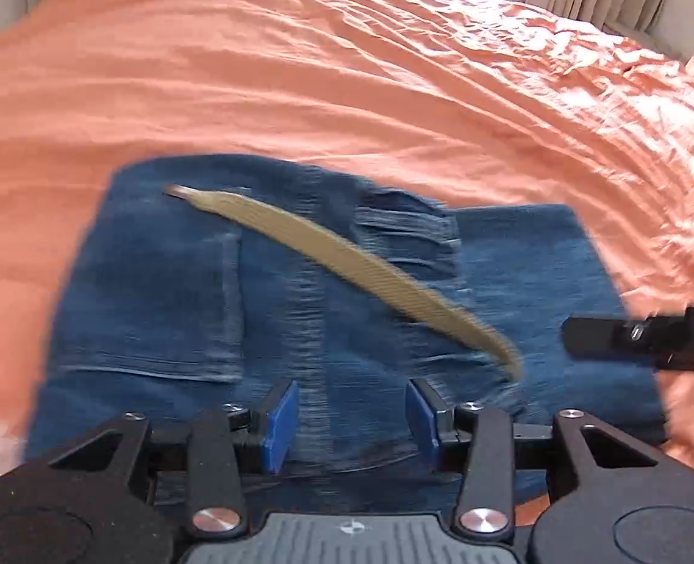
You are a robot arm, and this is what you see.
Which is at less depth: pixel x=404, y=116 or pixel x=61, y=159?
pixel x=61, y=159
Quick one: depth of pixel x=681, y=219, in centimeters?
42 centimeters
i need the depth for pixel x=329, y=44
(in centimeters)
56 centimeters
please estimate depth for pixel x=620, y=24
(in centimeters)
156 centimeters
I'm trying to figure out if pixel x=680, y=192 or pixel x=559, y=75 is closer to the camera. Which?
pixel x=680, y=192
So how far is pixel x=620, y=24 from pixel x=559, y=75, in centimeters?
154 centimeters
